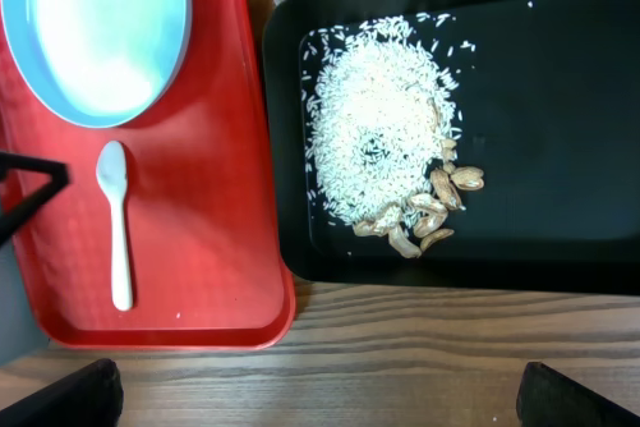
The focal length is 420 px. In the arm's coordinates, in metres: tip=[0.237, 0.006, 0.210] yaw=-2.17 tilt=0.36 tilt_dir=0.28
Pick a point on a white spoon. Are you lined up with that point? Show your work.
White spoon: pixel (111, 170)
Going straight down, the gripper lands at: (405, 220)
Offset right in the picture ≈ -0.257 m
Offset up in the picture ≈ 0.031 m
Picture right, in the arm's axes = (cos(yaw), sin(yaw)) = (cos(-2.17), sin(-2.17)) = (-0.564, -0.826)
Picture up, in the arm's axes = (-sin(yaw), cos(yaw)) = (0.826, -0.564)
Move = offset right × picture right + offset up × picture up = -0.257 × (-0.564, -0.826) + 0.031 × (0.826, -0.564) = (0.171, 0.195) m
Goal = tip + move = (0.237, 0.006) + (0.171, 0.195) = (0.408, 0.201) m
Distance to move = √(0.171² + 0.195²) = 0.259 m
Lined up (within 0.02 m)? 0.259 ≥ 0.02, so no
